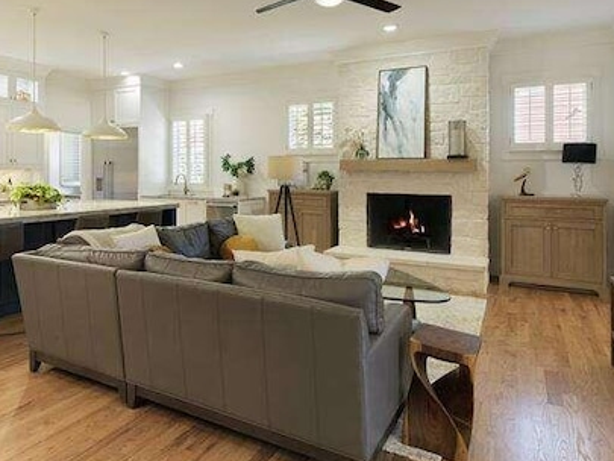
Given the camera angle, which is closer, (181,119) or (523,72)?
(523,72)

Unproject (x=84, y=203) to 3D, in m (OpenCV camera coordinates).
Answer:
(-2.51, -0.30, 5.17)

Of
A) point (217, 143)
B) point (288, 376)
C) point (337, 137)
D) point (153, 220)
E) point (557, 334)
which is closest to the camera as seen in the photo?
point (288, 376)

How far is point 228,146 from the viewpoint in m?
7.54

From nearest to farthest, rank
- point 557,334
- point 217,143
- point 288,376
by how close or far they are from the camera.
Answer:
point 288,376 → point 557,334 → point 217,143

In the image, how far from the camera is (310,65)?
6.84 metres

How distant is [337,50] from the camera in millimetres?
6127

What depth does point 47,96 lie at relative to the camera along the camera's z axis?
23.6 feet

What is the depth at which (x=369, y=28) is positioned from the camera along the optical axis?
5.17 metres

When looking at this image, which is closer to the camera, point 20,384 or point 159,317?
point 159,317

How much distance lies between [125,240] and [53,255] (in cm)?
50

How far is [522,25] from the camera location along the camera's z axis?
16.7 ft

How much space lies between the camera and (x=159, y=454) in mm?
2207

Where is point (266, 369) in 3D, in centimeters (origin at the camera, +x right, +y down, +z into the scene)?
(-19, 61, 213)

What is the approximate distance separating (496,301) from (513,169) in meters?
1.73

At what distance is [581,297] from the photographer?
518 cm

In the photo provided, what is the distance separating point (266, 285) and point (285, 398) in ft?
1.62

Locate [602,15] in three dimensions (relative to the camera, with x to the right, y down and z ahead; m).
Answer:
(2.96, -2.17, 4.84)

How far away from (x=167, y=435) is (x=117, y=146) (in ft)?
21.2

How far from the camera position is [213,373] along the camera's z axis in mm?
2295

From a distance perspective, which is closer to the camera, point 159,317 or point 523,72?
point 159,317

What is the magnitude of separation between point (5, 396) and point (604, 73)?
20.6ft

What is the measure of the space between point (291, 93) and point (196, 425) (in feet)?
18.1
